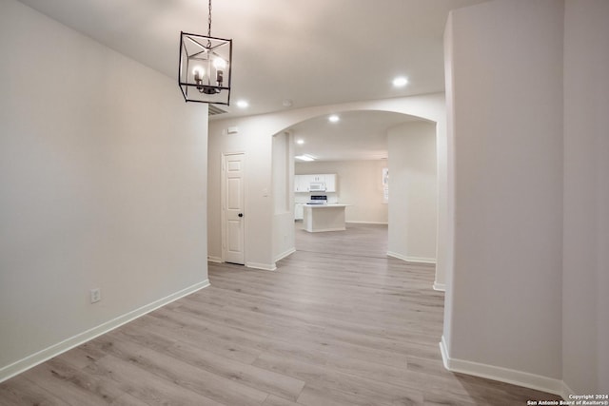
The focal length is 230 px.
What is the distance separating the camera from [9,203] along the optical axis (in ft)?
5.57

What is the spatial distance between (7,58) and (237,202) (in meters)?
3.17

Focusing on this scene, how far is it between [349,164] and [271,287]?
865 centimetres

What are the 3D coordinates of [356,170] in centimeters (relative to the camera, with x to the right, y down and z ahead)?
(248, -155, 1090)

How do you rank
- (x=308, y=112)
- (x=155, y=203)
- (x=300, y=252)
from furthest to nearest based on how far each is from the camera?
(x=300, y=252) → (x=308, y=112) → (x=155, y=203)

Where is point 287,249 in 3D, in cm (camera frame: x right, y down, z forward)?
(-40, 111, 541)

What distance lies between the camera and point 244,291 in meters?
3.26

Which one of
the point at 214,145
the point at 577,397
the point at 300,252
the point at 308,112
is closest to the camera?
the point at 577,397

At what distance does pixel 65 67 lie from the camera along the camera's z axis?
6.60 ft

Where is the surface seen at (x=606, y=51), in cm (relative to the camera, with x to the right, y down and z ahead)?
(163, -81, 123)

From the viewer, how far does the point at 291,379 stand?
1.65 metres

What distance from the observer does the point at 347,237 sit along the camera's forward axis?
7.57 meters

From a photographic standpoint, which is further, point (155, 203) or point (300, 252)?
point (300, 252)

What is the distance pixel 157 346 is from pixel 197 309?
27.6 inches

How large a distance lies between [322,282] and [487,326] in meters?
2.24

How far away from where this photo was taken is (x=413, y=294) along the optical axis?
318 centimetres

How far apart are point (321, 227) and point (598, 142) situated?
25.1ft

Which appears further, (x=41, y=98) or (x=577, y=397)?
(x=41, y=98)

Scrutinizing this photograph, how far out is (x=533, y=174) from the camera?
1.58m

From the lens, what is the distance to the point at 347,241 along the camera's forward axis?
22.9ft

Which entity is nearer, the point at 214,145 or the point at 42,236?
the point at 42,236

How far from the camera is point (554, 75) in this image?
1551 mm

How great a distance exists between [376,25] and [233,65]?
1.60 meters
